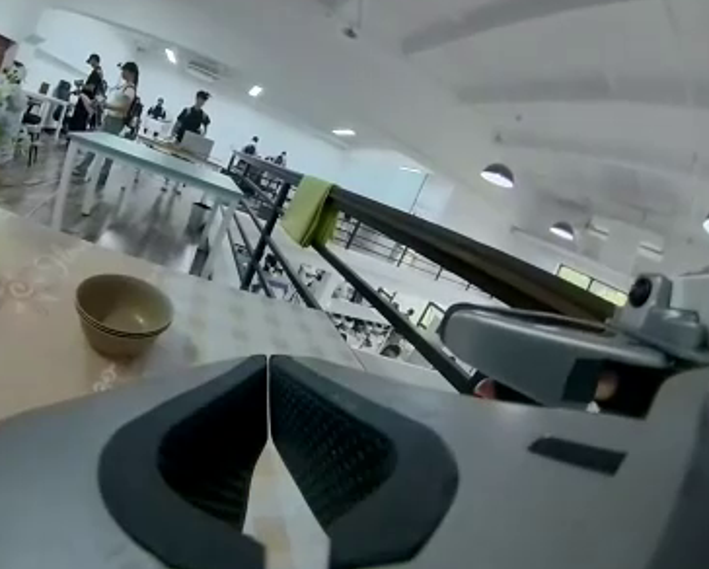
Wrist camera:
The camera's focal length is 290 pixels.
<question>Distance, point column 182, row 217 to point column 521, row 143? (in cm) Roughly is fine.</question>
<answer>570 centimeters</answer>
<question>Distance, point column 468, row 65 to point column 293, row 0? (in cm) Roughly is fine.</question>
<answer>270 centimeters</answer>
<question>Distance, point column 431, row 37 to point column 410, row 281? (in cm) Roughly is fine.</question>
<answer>419 centimeters</answer>
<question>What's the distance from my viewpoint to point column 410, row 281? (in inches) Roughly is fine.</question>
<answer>236 inches</answer>
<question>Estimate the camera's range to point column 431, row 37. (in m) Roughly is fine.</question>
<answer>3.27 meters</answer>
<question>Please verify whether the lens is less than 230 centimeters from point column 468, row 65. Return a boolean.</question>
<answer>False</answer>
